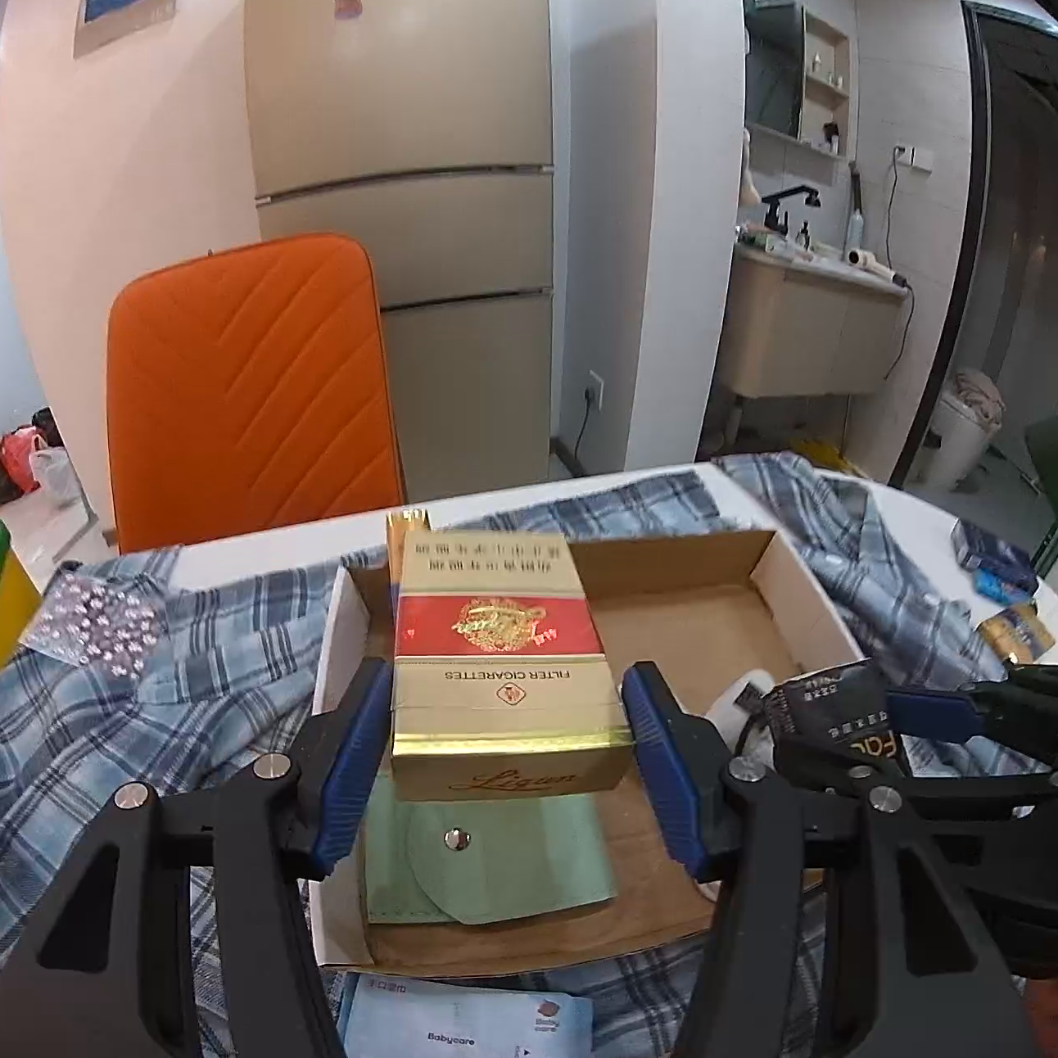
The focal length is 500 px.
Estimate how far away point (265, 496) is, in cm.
51.1
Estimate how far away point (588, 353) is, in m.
1.334
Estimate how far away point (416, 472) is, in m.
1.041
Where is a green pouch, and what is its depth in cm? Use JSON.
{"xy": [535, 856], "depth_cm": 16.5}
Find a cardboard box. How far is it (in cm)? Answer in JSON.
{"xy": [508, 704], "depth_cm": 11.0}
